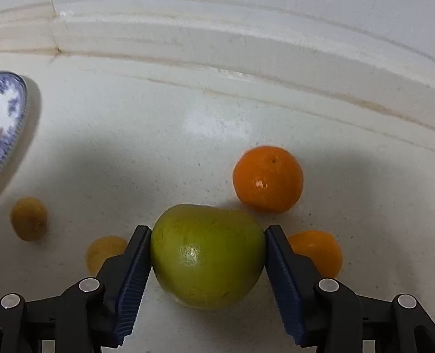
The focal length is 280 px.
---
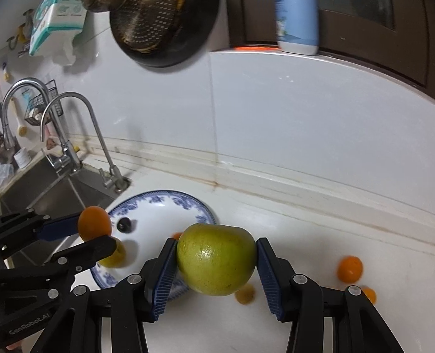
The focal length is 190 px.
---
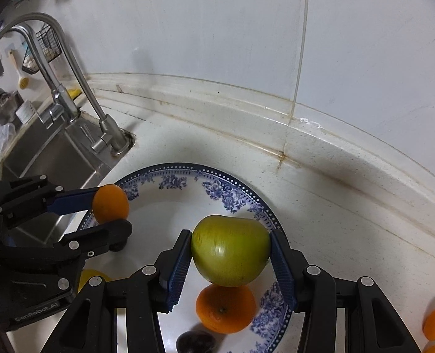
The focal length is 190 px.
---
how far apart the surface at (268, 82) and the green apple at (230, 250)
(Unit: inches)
5.8 inches
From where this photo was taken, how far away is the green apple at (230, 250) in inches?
3.8 inches
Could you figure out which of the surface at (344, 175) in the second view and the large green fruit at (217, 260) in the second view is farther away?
the surface at (344, 175) in the second view
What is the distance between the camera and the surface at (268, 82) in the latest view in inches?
6.2 inches
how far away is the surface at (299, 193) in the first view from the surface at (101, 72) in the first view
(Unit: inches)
8.6 inches
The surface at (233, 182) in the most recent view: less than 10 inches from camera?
yep
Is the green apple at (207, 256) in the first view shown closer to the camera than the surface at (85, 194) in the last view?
yep
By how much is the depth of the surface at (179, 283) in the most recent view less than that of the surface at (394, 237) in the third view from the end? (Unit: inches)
3.0 inches
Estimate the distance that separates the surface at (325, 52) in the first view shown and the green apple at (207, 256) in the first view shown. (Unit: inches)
7.2 inches
